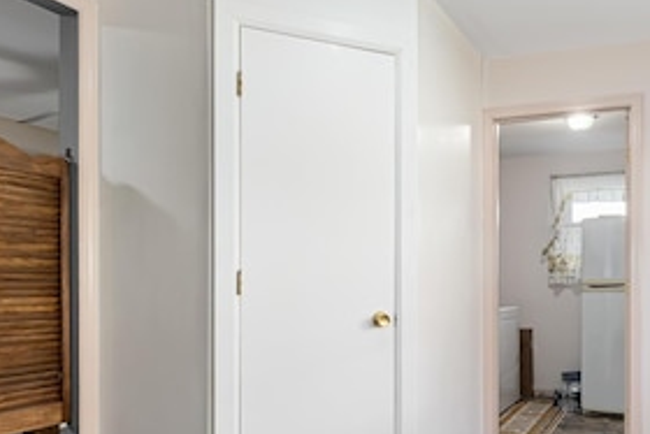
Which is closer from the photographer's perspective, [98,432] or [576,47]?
[98,432]

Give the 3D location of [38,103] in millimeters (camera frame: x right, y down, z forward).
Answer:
(-1954, -769, 5098)

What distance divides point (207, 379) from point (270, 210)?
0.68 m

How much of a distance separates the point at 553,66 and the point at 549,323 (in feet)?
9.44

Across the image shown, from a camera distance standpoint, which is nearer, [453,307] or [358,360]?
[358,360]

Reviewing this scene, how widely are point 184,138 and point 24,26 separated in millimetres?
1606

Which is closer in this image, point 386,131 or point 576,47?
point 386,131

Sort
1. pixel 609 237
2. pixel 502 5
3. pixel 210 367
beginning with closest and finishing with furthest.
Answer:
1. pixel 210 367
2. pixel 502 5
3. pixel 609 237

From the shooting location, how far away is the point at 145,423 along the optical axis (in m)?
2.46

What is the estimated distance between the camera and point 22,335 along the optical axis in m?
2.52

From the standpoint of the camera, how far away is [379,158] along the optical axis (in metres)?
2.57

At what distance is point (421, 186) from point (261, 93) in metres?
0.75

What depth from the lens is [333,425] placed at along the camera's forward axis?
239cm

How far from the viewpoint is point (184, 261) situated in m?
2.44

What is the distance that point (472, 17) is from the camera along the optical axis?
9.74 feet

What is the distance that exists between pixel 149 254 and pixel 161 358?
1.33 feet

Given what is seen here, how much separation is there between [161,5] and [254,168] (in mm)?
733

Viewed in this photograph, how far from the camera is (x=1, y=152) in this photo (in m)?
2.53

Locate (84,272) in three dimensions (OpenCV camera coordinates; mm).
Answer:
(-885, 242, 2617)

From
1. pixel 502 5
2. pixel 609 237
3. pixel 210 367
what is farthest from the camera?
pixel 609 237

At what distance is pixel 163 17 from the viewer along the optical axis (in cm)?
261

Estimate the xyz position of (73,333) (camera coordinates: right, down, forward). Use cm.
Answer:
(-94, 48, 262)

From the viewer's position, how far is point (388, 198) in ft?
8.38
